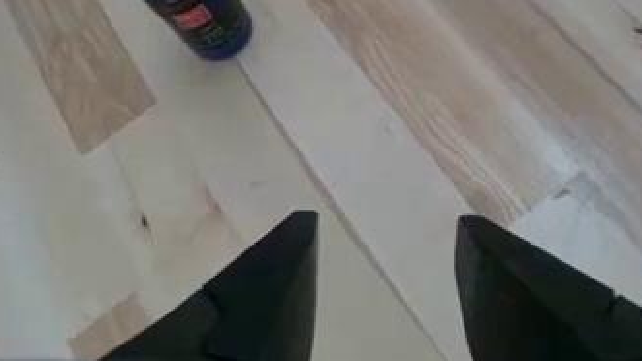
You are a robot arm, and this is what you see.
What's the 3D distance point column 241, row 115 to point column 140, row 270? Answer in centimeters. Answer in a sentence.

The direct distance between point column 241, row 115 and point column 140, row 270 works out to 8.3 centimeters.

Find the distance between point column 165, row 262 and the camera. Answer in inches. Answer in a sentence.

Point column 165, row 262 has a depth from the camera of 11.2 inches.

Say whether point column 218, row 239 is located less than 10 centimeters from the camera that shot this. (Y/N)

N

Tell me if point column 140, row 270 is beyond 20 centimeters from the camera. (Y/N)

Y

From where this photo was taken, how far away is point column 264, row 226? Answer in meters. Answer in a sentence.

Seen from the camera, point column 264, row 226 lies at a depth of 0.277 meters.

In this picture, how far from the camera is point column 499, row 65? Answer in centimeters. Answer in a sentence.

Looking through the camera, point column 499, row 65 is about 26.9 centimeters away.

